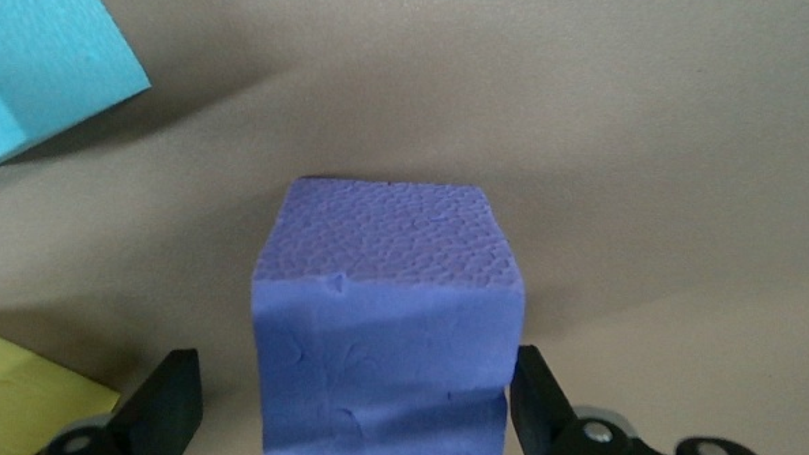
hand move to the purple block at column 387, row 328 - 10 mm to the right, then 29 mm up, then 46 mm back
